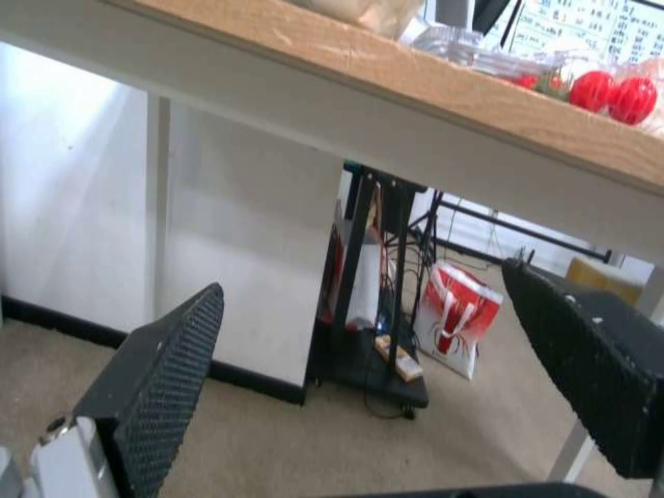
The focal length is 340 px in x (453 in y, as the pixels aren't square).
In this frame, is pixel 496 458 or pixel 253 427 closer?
pixel 253 427

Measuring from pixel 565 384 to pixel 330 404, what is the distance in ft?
3.337

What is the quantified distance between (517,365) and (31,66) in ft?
6.362

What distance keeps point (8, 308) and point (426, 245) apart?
1.545m

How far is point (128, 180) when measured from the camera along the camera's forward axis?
0.860 meters

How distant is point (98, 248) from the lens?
2.988 ft

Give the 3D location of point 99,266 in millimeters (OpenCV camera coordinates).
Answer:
(-649, 23, 925)

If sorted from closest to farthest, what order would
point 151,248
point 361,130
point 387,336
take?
1. point 361,130
2. point 151,248
3. point 387,336

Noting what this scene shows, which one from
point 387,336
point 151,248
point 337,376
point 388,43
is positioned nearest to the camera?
point 388,43

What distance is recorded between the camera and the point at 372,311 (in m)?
1.182

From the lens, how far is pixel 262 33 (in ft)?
0.616

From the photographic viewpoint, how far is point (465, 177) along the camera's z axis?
0.887 feet

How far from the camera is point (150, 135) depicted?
720mm

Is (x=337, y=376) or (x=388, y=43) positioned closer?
(x=388, y=43)

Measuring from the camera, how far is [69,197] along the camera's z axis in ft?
2.872

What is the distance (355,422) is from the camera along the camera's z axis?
1.020m

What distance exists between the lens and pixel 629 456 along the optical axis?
0.067 m

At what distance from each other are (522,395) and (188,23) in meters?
1.588

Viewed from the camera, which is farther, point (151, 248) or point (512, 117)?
point (151, 248)

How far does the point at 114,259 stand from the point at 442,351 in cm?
119.7

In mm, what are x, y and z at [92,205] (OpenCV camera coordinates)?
(-639, -99, 880)

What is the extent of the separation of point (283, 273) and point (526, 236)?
272.9cm

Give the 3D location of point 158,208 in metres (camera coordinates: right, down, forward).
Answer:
(-0.407, -0.082, 0.777)
